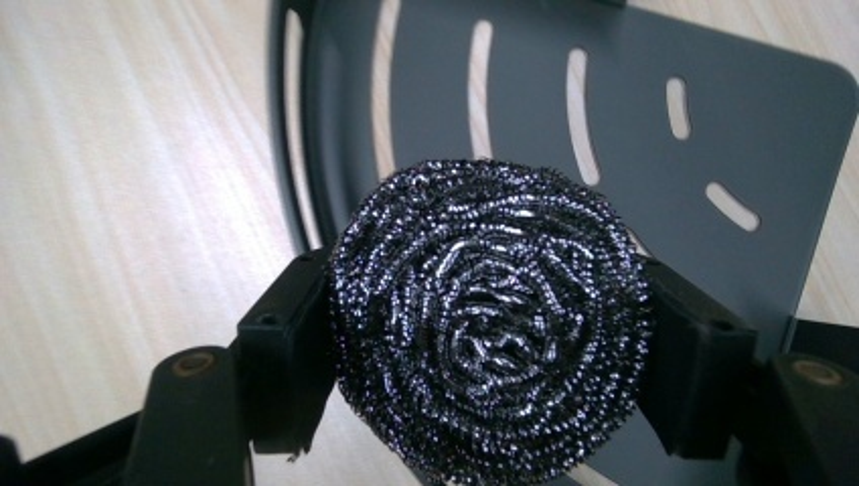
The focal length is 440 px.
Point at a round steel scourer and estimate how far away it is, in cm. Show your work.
Location: (491, 308)
Edges: (333, 321), (651, 321)
Size in the image = 651 - 333 = 318 px
True size ≈ 5.7 cm
Distance from the camera = focal length · true size / size in the image = 440 · 5.7 / 318 = 7.9 cm
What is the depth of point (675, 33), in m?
0.178
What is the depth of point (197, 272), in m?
0.186
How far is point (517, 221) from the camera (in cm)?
7.5
